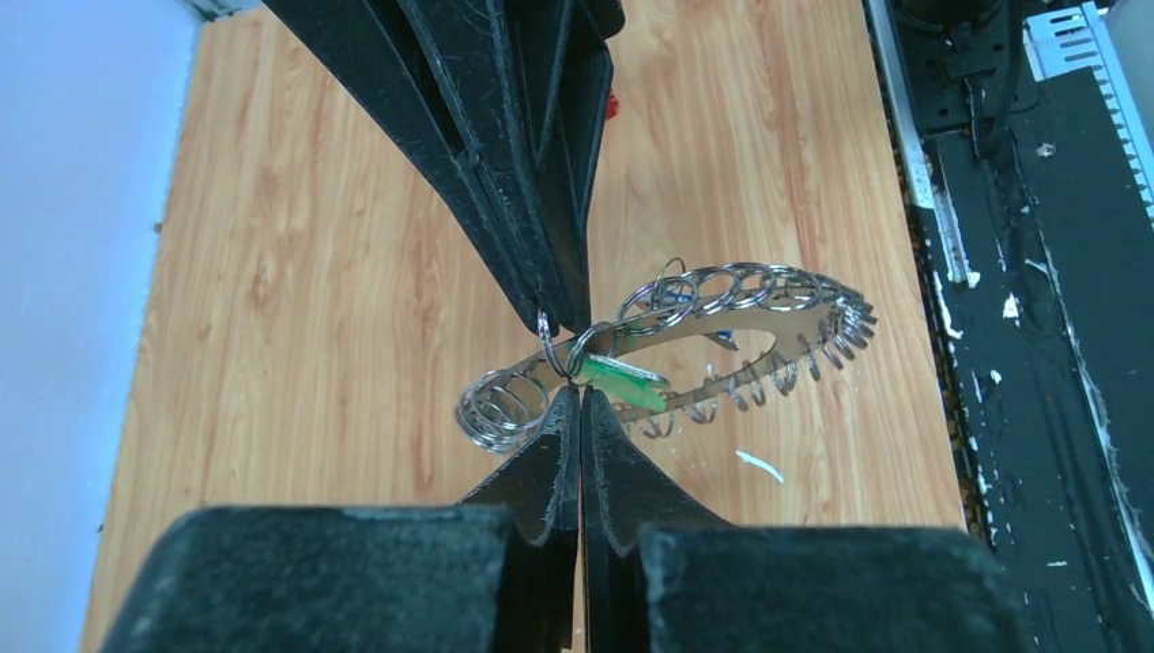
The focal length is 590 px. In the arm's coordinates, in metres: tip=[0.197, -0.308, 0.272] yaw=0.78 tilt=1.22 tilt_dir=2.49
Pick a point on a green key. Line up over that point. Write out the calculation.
Green key: pixel (626, 381)
Spot straight below the gripper: (724, 473)
Gap right in the image: about 0.011 m (as if seen from straight overhead; perspective puts the point's pixel left of the landing spot)
Gap up in the image: about 0.006 m
Image right, in the arm's axes = (cos(yaw), sin(yaw)) = (cos(0.78), sin(0.78)) = (0.711, 0.703)
Image up, in the arm's axes = (-sin(yaw), cos(yaw)) = (-0.703, 0.711)
Move = gap right * image right + gap up * image up = 0.011 * (0.711, 0.703) + 0.006 * (-0.703, 0.711) = (0.004, 0.012) m
Target = tip + move = (0.197, -0.308) + (0.004, 0.012) = (0.201, -0.296) m
Length of the move = sqrt(0.004^2 + 0.012^2) = 0.013 m
Lined up already (within 0.02 m)? 0.013 < 0.02, so yes
